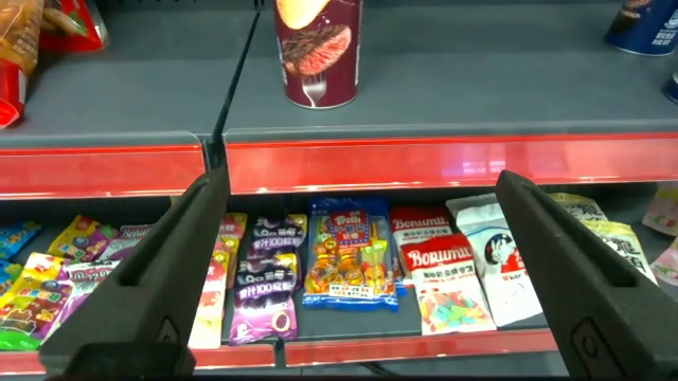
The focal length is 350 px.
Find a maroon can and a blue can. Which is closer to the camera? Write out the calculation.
Maroon can: pixel (316, 22), depth ~ 23.5 cm
Blue can: pixel (643, 28), depth ~ 34.9 cm
Comparison: 23.5 < 34.9
Answer: maroon can
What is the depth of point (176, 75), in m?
0.324
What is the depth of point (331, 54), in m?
0.252
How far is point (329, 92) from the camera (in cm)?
27.1
